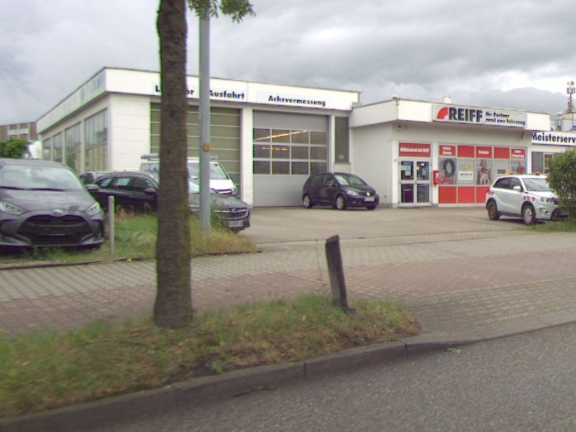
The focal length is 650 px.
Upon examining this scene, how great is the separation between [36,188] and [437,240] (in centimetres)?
808

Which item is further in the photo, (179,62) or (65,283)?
(65,283)

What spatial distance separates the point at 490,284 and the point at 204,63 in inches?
270

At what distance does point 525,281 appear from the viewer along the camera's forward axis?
8.61 metres

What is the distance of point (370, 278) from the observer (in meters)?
8.91

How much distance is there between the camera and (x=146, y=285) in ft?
28.8

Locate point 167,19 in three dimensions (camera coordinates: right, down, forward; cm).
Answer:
(-92, -148, 523)

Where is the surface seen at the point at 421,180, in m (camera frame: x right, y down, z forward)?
(6.16, -1.54, 29.31)

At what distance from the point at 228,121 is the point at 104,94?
16.4 feet

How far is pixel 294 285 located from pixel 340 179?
20084 millimetres

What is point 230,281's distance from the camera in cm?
903

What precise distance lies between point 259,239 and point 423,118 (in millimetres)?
15607

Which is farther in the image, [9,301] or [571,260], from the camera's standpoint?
[571,260]

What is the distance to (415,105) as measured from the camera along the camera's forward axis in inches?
1101

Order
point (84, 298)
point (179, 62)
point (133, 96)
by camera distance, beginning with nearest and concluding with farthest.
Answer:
point (179, 62), point (84, 298), point (133, 96)

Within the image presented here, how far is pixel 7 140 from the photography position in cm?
2365

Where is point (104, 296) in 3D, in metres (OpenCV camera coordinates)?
(-2.07, 0.89, 8.02)

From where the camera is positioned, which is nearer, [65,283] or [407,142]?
[65,283]

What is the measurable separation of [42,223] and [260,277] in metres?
3.97

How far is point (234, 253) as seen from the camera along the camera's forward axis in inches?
469

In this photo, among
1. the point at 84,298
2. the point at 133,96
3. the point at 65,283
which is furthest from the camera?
the point at 133,96

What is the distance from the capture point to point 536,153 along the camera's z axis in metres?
40.3

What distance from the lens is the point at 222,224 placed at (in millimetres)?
13681
